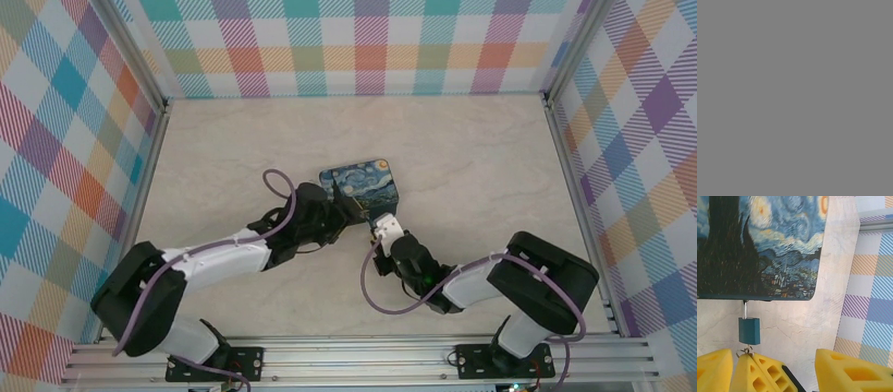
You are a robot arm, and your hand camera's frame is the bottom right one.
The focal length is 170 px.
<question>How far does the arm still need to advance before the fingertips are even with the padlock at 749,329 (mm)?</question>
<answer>56 millimeters.</answer>
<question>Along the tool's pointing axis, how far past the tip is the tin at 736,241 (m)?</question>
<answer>0.035 meters.</answer>
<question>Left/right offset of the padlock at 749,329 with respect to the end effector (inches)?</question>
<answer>Left by 0.8 inches.</answer>
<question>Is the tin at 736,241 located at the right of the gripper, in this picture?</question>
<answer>Nope.</answer>
